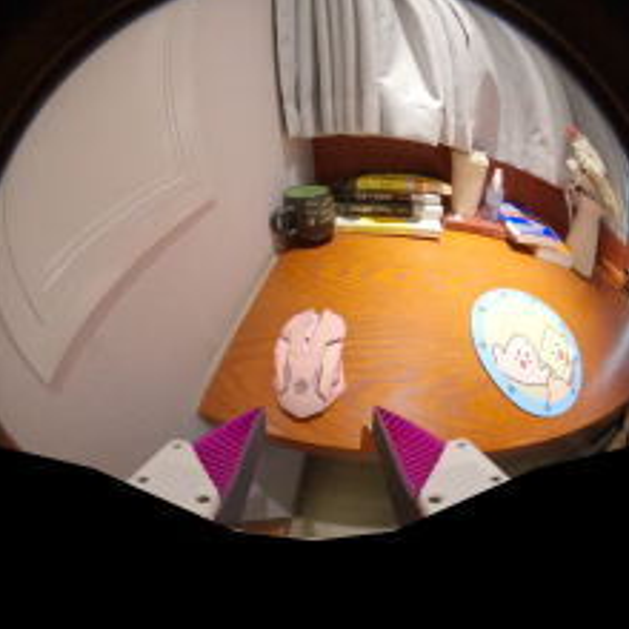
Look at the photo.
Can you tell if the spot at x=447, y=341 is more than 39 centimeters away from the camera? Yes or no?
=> no
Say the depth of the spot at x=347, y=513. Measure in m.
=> 0.71 meters
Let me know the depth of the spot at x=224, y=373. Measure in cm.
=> 27 centimeters
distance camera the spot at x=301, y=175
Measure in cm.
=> 50 centimeters
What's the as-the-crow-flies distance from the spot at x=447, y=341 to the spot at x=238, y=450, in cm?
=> 26 centimeters
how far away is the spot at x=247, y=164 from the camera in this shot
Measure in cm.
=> 29 centimeters
